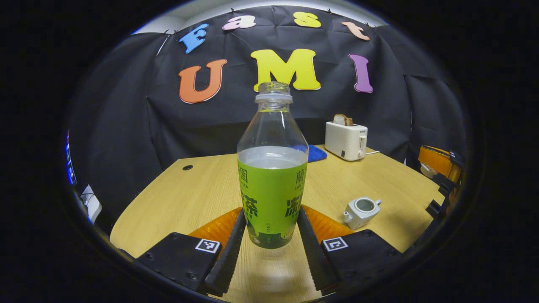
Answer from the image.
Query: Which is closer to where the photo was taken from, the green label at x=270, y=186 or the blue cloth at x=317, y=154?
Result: The green label.
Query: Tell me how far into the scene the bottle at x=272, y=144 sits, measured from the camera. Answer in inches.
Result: 3.5 inches.
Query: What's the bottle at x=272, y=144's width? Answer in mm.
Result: 51 millimetres.
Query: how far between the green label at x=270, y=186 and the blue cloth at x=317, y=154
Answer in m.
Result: 0.486 metres.
